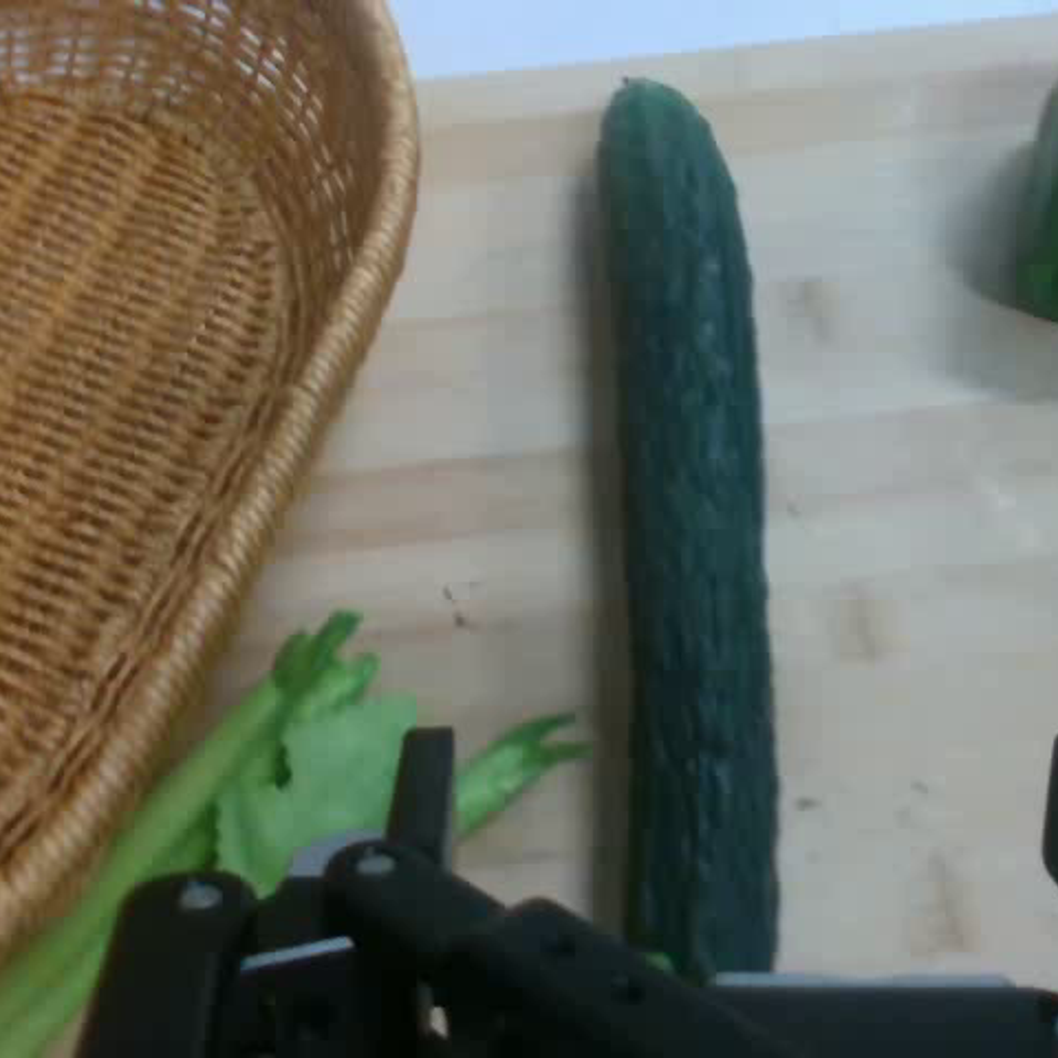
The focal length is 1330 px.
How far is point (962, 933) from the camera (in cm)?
31.2
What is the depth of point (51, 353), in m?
0.381
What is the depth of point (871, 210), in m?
0.403
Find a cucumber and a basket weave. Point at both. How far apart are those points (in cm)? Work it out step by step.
Cucumber: pixel (702, 909), depth ~ 28.7 cm
Basket weave: pixel (113, 221), depth ~ 40.0 cm
Difference in the image plane ~ 23.6 cm
Depth difference = 40.0 - 28.7 = 11.3 cm
Straight-line distance = sqrt(difference in the image plane**2 + depth difference**2) = sqrt(23.6**2 + 11.3**2) = 26.2 cm
